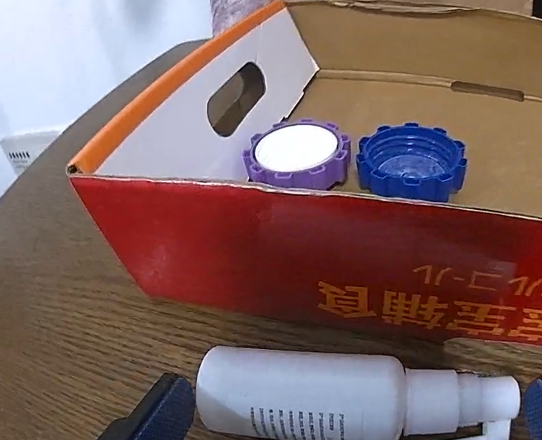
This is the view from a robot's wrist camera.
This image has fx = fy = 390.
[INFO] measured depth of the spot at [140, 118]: 0.154 m
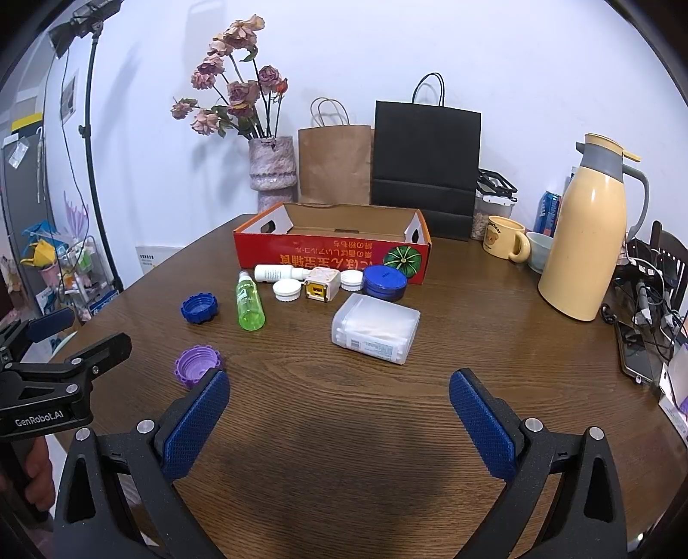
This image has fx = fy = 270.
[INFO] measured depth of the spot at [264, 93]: 0.465 m
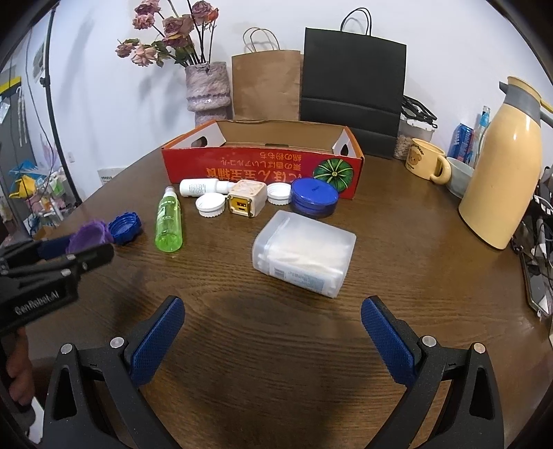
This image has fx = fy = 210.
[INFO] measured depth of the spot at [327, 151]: 0.473 m
